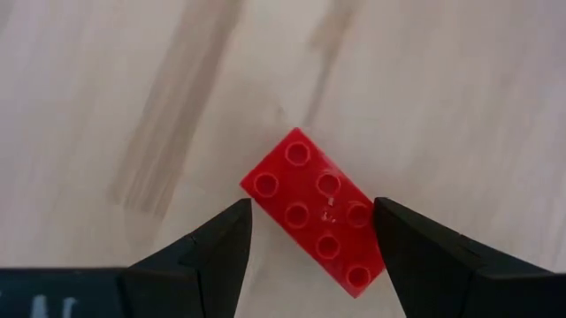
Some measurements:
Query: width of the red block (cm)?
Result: roughly 3 cm
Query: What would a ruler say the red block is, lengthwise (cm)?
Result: roughly 6 cm
